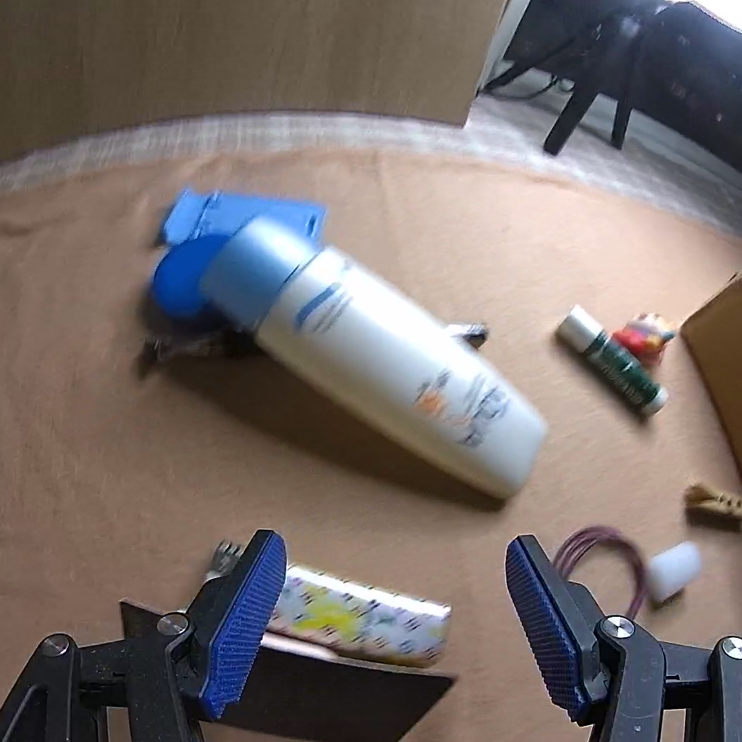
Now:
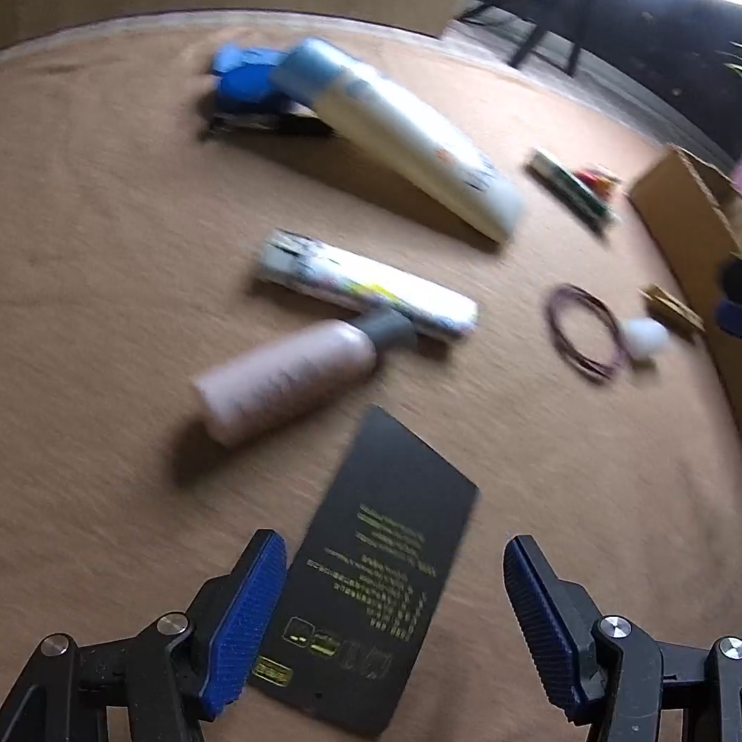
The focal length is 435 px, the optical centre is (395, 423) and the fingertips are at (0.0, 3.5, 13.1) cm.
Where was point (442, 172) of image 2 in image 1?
[427, 427]
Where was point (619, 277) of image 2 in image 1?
[657, 481]
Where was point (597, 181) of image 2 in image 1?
[643, 346]
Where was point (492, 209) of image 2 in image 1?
[494, 463]
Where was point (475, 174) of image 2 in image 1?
[471, 418]
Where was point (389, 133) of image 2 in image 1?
[356, 376]
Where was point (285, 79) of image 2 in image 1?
[221, 292]
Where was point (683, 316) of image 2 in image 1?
[730, 510]
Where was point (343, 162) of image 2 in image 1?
[307, 402]
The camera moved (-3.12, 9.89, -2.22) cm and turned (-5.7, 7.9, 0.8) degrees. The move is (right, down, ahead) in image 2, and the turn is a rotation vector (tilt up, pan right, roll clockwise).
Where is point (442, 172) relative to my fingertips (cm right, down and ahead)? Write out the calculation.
Match in image 1: (427, 427)
Lens distortion: too large to triangulate
Estimated depth ≈ 17.0 cm
Right of the camera ≈ 2.1 cm
Down from the camera ≈ -11.2 cm
From the fingertips = (right, down, depth) - fingertips = (2.1, -11.2, 17.0) - (0.0, 3.5, 13.1) = (2.1, -14.7, 3.9) cm
Would closing now pinch that exact spot? no
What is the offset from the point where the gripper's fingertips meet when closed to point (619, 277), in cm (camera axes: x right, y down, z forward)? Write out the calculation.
Match in image 1: (657, 481)
Lens distortion: too large to triangulate
Estimated depth ≈ 23.5 cm
Right of the camera ≈ 14.0 cm
Down from the camera ≈ -9.1 cm
From the fingertips = (right, down, depth) - fingertips = (14.0, -9.1, 23.5) - (0.0, 3.5, 13.1) = (14.0, -12.6, 10.4) cm
Would closing now pinch that exact spot? no
